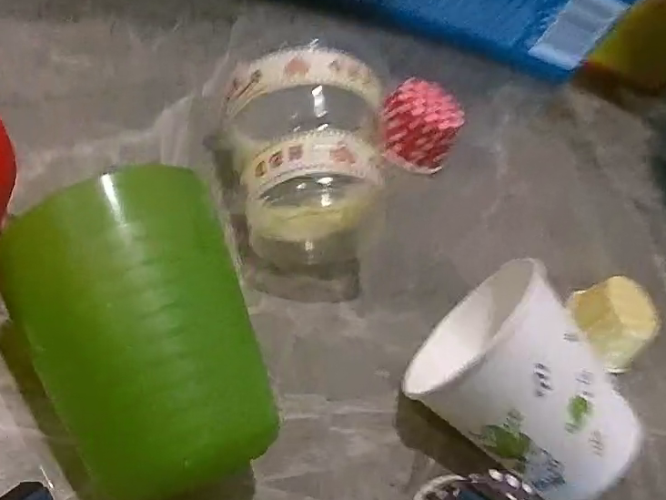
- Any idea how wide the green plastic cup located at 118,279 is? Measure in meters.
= 0.063
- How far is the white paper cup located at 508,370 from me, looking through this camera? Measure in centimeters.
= 22.3
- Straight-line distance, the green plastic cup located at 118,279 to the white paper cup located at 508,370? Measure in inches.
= 5.3
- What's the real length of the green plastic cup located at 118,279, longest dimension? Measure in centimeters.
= 8.9
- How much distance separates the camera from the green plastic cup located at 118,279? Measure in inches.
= 7.0
